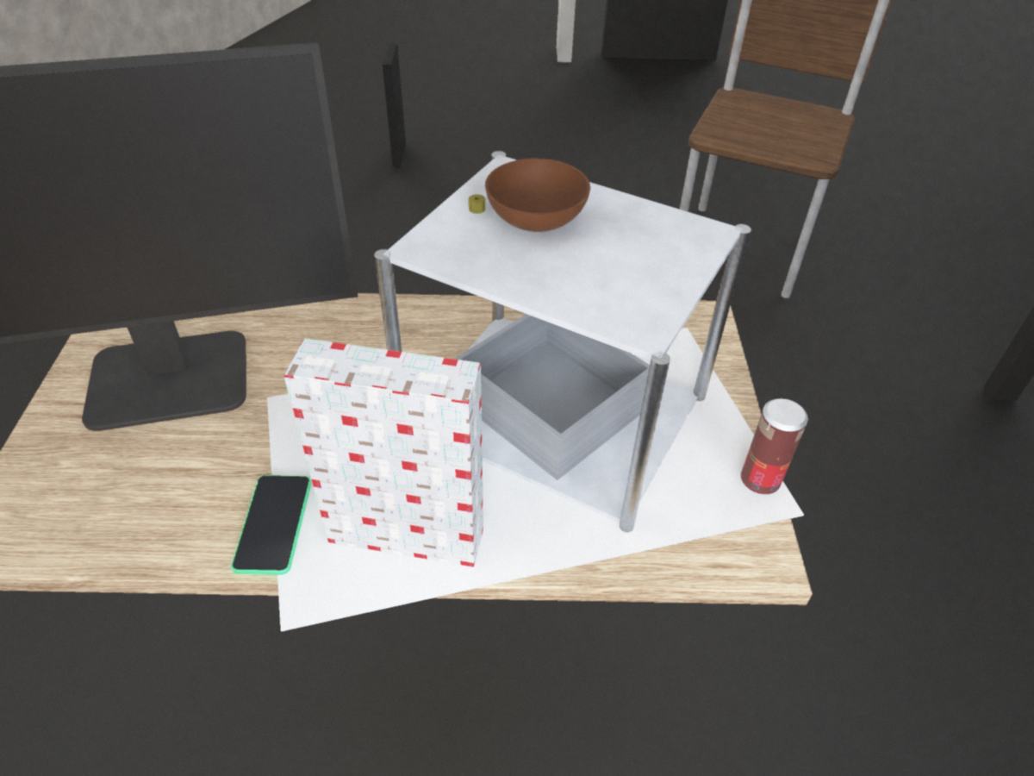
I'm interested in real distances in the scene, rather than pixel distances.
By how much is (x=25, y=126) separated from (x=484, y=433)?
2.121ft

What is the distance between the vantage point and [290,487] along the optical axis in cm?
102.3

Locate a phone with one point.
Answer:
[272,525]

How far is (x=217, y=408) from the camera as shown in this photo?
1.12 metres

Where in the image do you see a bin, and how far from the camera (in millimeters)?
(556, 391), 1152 millimeters

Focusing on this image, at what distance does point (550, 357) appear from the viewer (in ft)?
3.94

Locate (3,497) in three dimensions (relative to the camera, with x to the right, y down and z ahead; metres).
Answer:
(-0.656, 0.140, 1.013)

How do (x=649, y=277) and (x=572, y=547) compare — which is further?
(x=572, y=547)

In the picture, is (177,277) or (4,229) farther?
(177,277)

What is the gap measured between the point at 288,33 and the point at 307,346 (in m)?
3.77

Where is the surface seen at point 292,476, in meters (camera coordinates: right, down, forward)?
(-0.293, 0.115, 1.036)

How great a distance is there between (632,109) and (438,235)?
2821 mm

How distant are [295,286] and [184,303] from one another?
0.15m

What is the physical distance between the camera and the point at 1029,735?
5.251 ft

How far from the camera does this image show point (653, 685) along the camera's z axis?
1.66m

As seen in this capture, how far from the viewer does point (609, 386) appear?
1159 millimetres

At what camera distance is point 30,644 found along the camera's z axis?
1693 mm

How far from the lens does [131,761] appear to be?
60.24 inches
